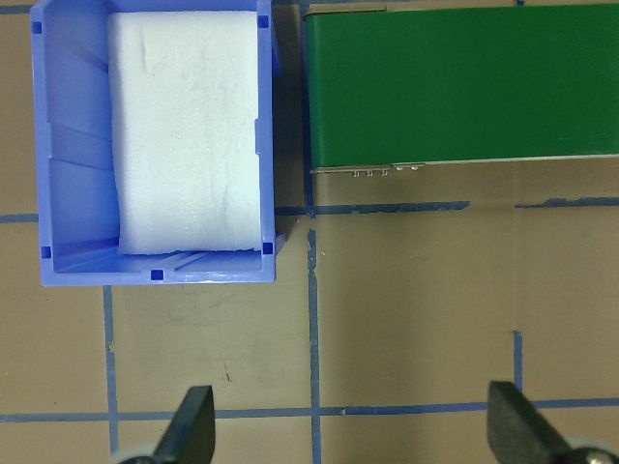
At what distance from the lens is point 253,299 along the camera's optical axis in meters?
0.521

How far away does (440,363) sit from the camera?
526 millimetres

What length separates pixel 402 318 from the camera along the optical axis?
1.714 ft

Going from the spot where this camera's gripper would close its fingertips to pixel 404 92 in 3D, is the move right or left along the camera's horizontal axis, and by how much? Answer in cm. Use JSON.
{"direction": "right", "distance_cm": 7.7}

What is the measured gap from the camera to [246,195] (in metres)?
0.477

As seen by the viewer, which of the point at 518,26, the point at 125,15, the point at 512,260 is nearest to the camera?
the point at 518,26

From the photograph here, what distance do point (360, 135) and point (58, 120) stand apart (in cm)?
27.5

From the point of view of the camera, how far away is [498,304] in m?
0.522

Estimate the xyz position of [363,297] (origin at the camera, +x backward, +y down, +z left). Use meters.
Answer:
(-0.521, 0.077, -0.058)

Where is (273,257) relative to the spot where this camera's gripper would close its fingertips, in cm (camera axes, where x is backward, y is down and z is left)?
(-21.8, -3.6, 4.6)

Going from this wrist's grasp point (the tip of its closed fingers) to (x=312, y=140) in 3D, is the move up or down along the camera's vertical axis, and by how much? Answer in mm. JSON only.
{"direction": "up", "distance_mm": 149}

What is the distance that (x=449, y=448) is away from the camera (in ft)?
1.746

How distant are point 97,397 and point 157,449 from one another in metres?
0.489

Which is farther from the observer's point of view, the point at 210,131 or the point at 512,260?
the point at 512,260

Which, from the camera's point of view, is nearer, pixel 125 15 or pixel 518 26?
pixel 518 26

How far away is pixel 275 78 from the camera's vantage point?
19.80 inches

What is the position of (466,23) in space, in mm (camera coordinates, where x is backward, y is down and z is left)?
(-434, -202, -149)

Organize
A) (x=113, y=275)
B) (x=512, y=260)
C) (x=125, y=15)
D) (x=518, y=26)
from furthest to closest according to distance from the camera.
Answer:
(x=512, y=260) > (x=125, y=15) > (x=518, y=26) > (x=113, y=275)

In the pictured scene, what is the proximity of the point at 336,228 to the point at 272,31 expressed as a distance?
0.720 feet

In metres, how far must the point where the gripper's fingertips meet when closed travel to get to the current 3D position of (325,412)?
0.400

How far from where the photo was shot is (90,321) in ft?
1.714

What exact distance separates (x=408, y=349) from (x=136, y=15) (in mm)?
477

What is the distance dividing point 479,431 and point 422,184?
302 millimetres

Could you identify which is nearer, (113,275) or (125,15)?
(113,275)

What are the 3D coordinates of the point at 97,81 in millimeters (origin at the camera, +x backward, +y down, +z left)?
(-457, -153, 221)

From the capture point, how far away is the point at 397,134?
17.31 inches

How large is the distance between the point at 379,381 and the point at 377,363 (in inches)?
0.83
